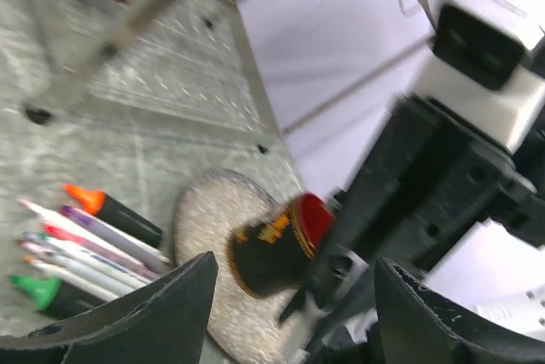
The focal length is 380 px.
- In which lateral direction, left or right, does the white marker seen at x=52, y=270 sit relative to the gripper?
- left
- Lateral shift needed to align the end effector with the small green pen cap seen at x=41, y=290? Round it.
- left: 0.19 metres
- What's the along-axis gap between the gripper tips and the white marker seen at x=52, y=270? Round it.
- 0.07 metres
